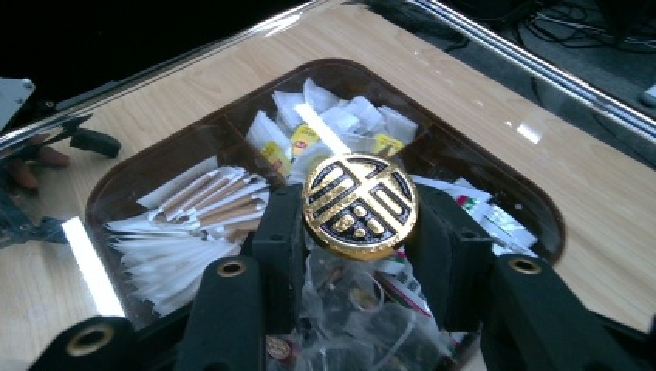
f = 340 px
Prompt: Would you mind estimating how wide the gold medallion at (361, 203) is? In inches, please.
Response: 1.2 in or so.

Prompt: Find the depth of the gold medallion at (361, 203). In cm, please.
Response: Roughly 8.8 cm.

